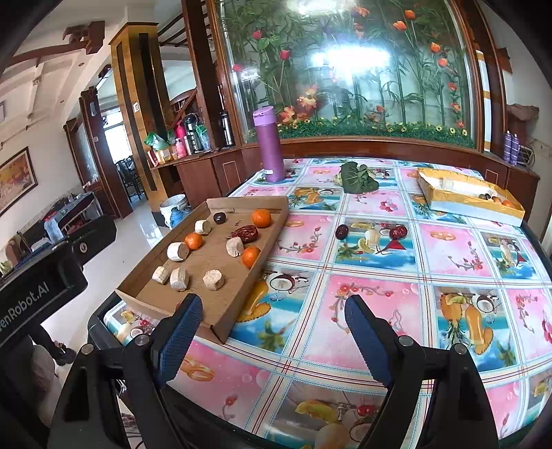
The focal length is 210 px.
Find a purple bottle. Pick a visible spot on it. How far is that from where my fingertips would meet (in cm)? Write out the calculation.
Where the fingertips would meet: at (274, 296), depth ≈ 12.9 cm
Purple bottle: at (269, 145), depth ≈ 55.6 cm
Ahead = object depth − fingertip depth = 55.6 − 12.9 = 42.7 cm
Right of the fingertips ≈ -1.0 cm
Down from the fingertips ≈ -29.8 cm
Total distance = √(ahead² + right² + down²) = √(42.7² + (-1.0)² + (-29.8)²) = 52.1 cm
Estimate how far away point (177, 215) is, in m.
1.698
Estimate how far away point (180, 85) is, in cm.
395.0
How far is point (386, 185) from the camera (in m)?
0.479
